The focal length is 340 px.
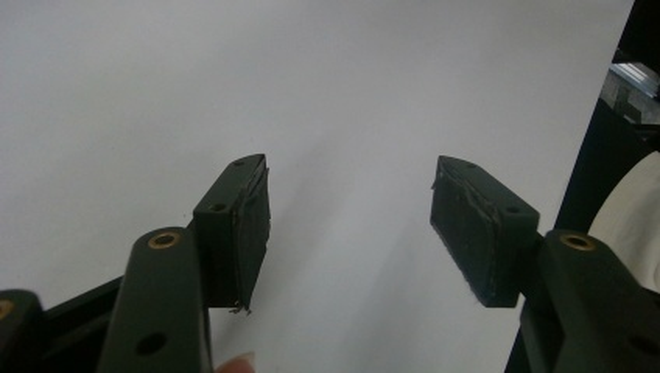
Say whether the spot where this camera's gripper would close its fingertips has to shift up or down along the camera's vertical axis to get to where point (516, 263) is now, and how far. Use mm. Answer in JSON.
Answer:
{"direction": "down", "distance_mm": 22}

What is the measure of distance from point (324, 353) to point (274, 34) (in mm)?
154

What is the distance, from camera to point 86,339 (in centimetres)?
6.3

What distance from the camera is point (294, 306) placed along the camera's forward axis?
5.32 inches

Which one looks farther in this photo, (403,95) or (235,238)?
(403,95)

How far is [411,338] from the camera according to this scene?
0.472 ft

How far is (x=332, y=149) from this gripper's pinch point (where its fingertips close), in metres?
0.057

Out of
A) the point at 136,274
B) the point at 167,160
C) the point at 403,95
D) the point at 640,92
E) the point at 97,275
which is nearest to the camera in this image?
the point at 136,274

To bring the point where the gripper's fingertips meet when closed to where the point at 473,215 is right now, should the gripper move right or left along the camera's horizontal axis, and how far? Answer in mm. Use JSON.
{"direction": "right", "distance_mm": 32}

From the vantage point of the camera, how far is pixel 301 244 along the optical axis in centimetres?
14.4

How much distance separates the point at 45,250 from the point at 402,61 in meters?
0.187

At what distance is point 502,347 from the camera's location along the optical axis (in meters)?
0.154

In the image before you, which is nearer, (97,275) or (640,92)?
(97,275)

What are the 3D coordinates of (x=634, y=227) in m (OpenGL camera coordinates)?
(0.251, -0.034, -0.276)

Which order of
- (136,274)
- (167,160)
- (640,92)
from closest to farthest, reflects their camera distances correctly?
1. (136,274)
2. (167,160)
3. (640,92)

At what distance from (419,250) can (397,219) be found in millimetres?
18

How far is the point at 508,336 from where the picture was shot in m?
0.157

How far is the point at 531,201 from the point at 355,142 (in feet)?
0.346

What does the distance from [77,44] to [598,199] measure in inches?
15.14

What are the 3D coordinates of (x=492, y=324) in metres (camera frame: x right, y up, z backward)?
(0.076, -0.064, -0.156)

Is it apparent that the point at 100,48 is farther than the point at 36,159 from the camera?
Yes

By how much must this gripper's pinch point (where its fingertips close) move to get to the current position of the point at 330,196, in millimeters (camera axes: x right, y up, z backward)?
(-4, -9, -47)

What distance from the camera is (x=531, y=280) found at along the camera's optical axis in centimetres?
7.5

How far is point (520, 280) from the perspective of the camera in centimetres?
7.9

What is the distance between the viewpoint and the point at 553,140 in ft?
0.681

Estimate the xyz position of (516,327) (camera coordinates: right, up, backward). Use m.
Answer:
(0.088, -0.067, -0.159)

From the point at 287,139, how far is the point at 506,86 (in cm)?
14.8
